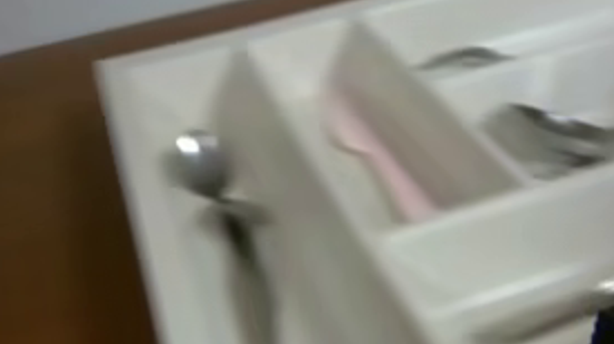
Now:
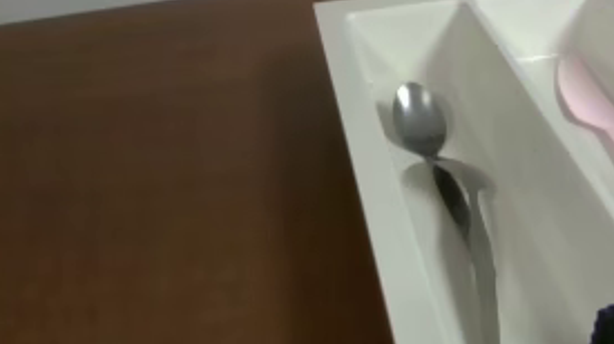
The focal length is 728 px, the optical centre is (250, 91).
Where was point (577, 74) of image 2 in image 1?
[343, 105]
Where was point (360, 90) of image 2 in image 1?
[144, 145]
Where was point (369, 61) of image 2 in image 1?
[156, 112]
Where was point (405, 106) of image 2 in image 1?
[191, 153]
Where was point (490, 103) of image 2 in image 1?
[266, 143]
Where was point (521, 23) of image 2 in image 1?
[292, 62]
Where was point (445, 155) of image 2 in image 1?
[231, 196]
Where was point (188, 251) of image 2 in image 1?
out of view
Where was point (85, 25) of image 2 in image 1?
out of view
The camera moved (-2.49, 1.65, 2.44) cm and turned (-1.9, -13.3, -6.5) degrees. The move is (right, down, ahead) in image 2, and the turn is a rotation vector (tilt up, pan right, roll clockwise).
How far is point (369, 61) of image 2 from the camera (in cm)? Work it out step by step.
Match in image 1: (156, 112)
Lens distortion: small
Without the rotation = (156, 112) rotated by (1.9, 13.3, 6.5) degrees = (325, 87)
Shift in x = 325 - 369 = -44 px
Pixels from centre = 325 - 250 = 75 px
Depth = (focal length * move right - pixels from centre * move ahead) / shift = (728 * (-2.49) - 75 * 2.44) / (-44) = (-1812.72 - 183) / (-44) = -1995.72 / (-44) = 45.4 cm
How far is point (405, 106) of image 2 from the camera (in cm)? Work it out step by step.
Match in image 1: (191, 153)
Lens distortion: small
Without the rotation = (191, 153) rotated by (1.9, 13.3, 6.5) degrees = (355, 132)
Shift in x = 355 - 405 = -50 px
Pixels from centre = 355 - 250 = 105 px
Depth = (focal length * move right - pixels from centre * move ahead) / shift = (728 * (-2.49) - 105 * 2.44) / (-50) = (-1812.72 - 256.2) / (-50) = -2068.92 / (-50) = 41.4 cm
